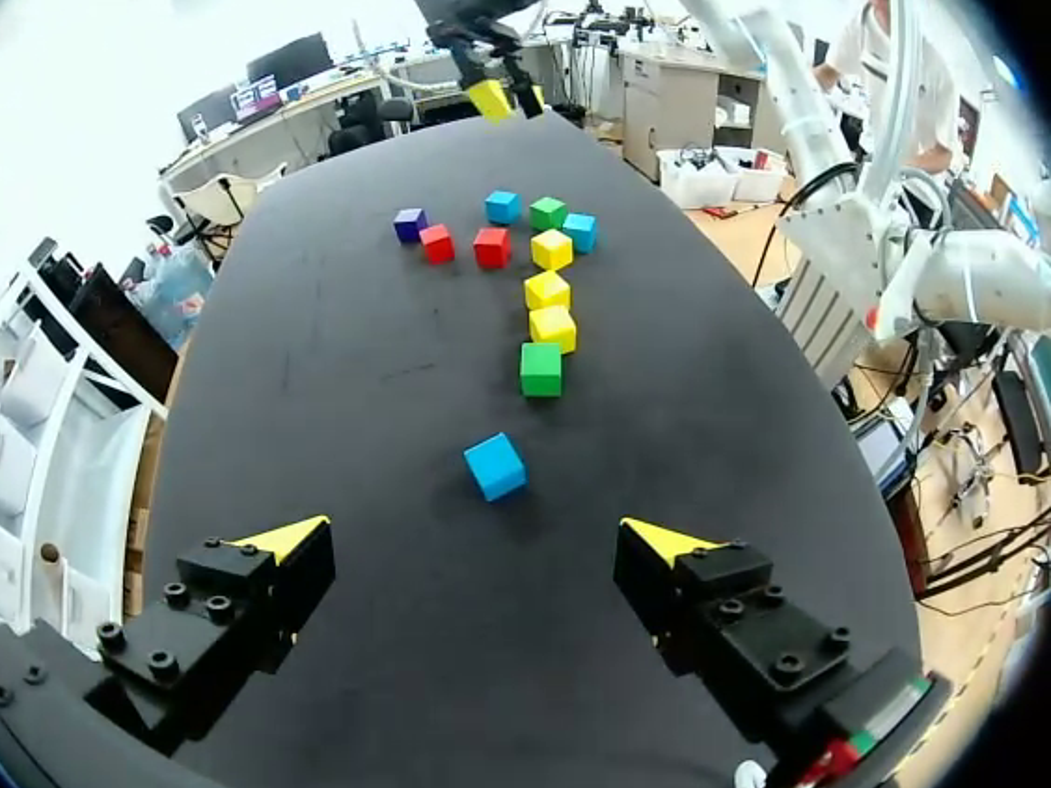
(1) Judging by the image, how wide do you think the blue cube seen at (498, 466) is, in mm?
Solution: 31 millimeters
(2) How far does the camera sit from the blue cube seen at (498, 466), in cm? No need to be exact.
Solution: 25 centimeters
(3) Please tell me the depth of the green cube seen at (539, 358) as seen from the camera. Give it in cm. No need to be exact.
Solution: 29 centimeters
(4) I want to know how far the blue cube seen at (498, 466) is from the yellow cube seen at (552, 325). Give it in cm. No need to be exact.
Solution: 12 centimeters
